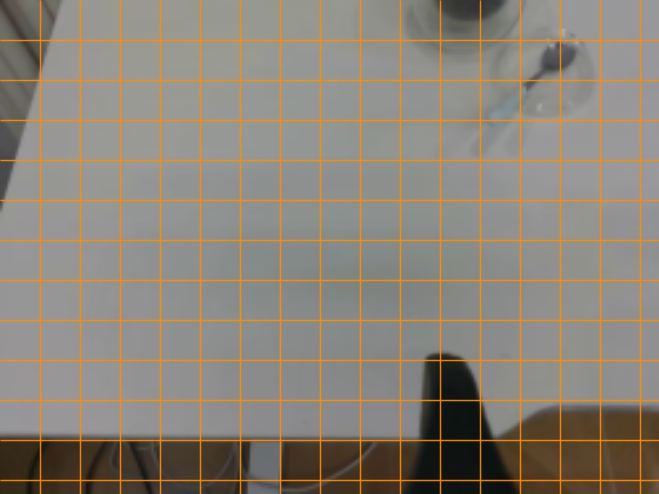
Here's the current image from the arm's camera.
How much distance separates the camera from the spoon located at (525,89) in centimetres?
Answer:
~57.2 centimetres
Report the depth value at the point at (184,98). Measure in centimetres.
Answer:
~59.7 centimetres
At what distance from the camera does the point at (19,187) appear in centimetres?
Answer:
~56.7 centimetres
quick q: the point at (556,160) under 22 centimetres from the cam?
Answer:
no
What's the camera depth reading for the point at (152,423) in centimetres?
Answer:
~47.8 centimetres
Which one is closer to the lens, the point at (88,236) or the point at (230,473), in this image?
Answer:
the point at (88,236)
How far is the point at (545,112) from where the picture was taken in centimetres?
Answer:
~56.4 centimetres
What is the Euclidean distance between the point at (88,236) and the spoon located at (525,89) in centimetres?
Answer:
~40.6 centimetres
